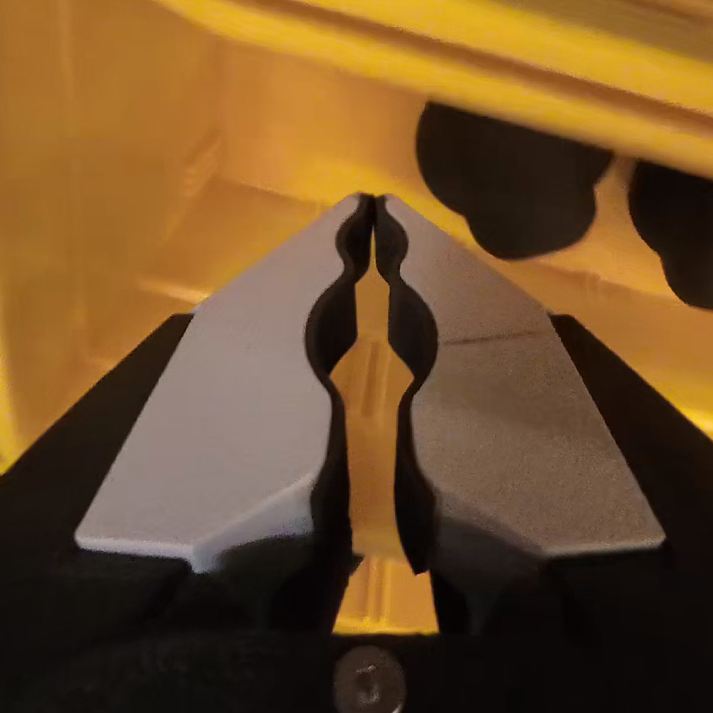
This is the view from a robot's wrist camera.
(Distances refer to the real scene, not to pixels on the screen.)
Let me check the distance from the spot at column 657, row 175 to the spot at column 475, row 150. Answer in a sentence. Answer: The direct distance between the spot at column 657, row 175 and the spot at column 475, row 150 works out to 5.0 centimetres.
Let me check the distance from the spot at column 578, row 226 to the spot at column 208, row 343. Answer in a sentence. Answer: The direct distance between the spot at column 578, row 226 and the spot at column 208, row 343 works out to 9.5 centimetres.
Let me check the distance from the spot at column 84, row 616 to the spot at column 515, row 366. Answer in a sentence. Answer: The direct distance between the spot at column 84, row 616 and the spot at column 515, row 366 works out to 5.7 centimetres.
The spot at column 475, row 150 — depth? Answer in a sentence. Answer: The range from the camera to the spot at column 475, row 150 is 13.7 centimetres.
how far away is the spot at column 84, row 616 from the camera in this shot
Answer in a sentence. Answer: The camera is separated from the spot at column 84, row 616 by 6.4 centimetres.
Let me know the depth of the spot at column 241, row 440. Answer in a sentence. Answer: The distance between the lens and the spot at column 241, row 440 is 8.0 centimetres.
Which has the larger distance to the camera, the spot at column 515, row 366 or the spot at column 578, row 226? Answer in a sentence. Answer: Comparing the spot at column 578, row 226 and the spot at column 515, row 366, the more distant object is the spot at column 578, row 226.
